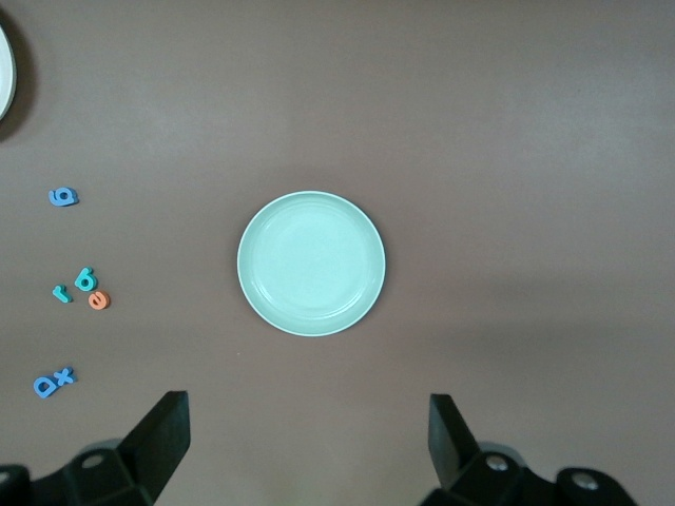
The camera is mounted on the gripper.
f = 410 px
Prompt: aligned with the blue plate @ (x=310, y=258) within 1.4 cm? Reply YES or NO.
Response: NO

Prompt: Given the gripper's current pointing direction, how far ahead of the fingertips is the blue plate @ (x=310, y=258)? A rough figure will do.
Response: Approximately 41 cm.

